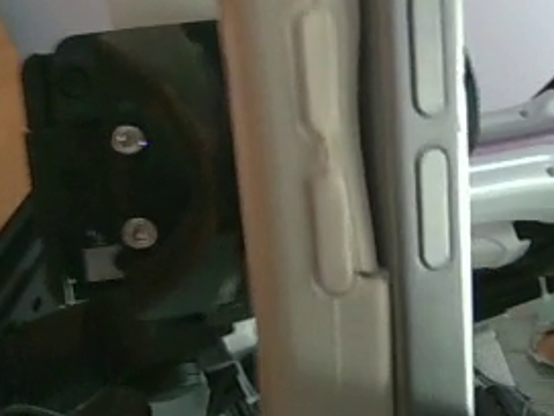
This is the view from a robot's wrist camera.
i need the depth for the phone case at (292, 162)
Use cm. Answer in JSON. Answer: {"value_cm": 8.0}
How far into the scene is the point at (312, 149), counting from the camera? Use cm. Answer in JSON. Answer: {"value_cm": 8.0}
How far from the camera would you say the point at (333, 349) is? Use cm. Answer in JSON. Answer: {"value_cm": 8.6}
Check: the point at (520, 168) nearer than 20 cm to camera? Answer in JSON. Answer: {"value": false}
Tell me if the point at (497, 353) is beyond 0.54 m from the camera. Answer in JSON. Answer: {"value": true}
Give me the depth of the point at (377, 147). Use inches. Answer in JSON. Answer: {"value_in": 3.2}
